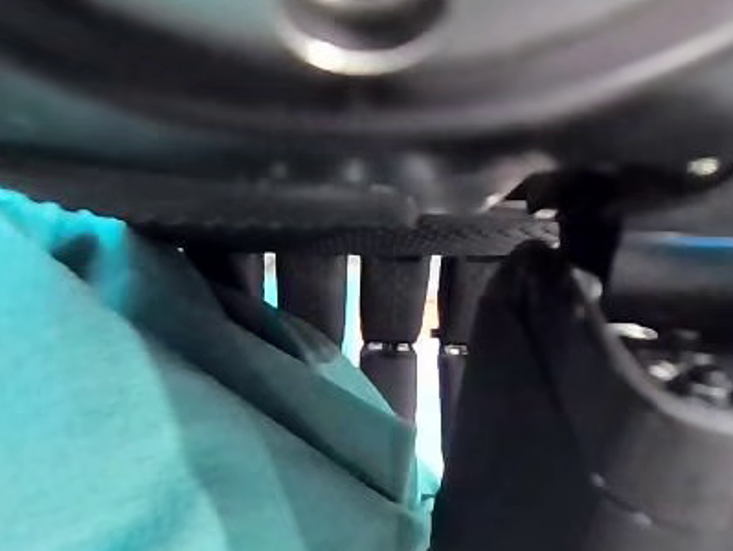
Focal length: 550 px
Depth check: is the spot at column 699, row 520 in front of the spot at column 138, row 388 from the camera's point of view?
Yes.

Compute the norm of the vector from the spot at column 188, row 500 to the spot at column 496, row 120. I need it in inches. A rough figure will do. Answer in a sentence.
The actual distance between the spot at column 188, row 500 and the spot at column 496, row 120 is close to 2 inches.

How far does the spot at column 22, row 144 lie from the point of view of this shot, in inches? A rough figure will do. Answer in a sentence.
The camera is separated from the spot at column 22, row 144 by 2 inches.

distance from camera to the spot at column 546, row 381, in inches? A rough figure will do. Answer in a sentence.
The z-distance from the camera to the spot at column 546, row 381 is 2 inches.

